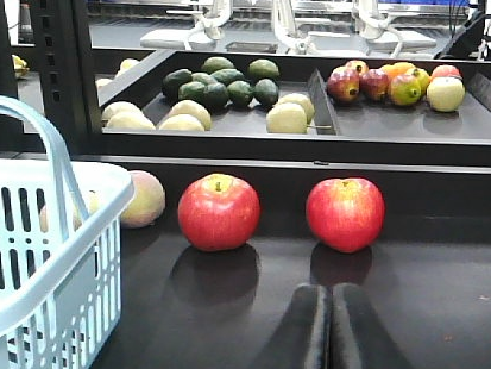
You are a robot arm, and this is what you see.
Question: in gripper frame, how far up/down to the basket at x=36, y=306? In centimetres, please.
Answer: down: 12.9

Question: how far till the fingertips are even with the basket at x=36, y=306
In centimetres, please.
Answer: 21.3

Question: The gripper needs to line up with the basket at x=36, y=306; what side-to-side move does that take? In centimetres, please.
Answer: left: 17.6

